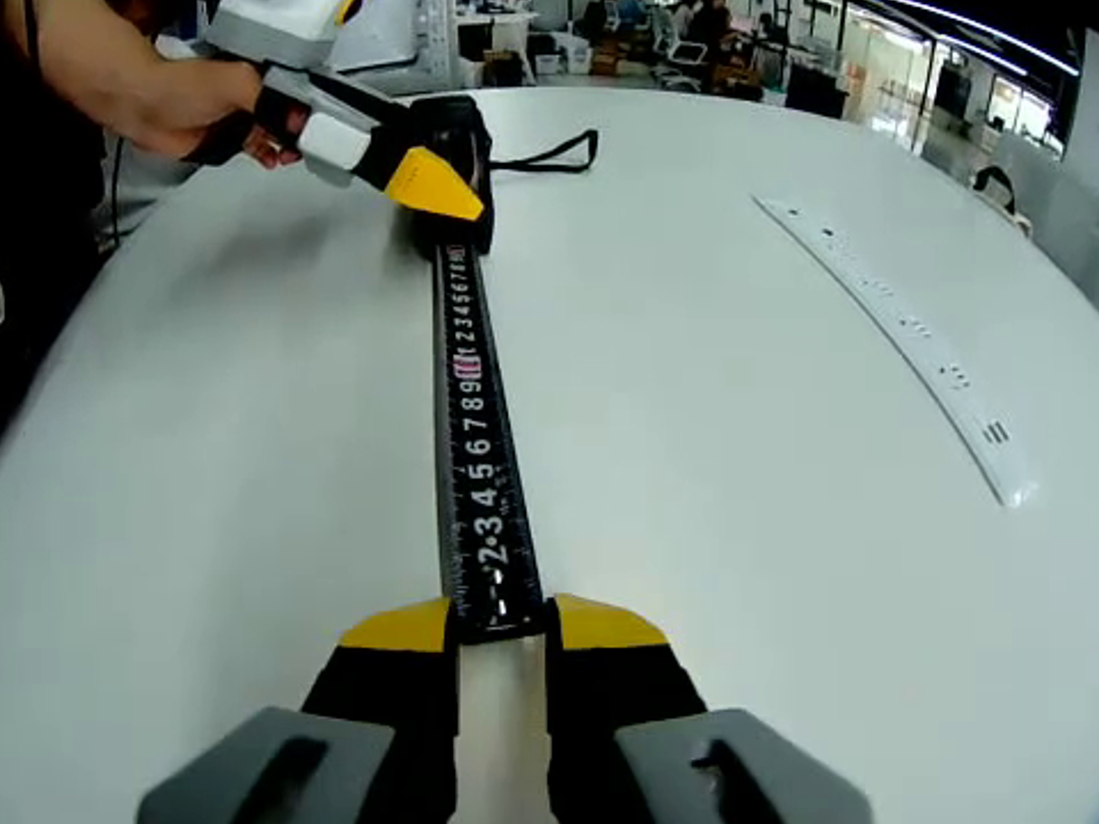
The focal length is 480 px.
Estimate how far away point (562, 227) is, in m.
0.296
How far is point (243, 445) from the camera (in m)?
0.176
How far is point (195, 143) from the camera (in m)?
0.214
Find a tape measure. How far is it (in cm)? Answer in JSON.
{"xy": [491, 584], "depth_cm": 11.9}
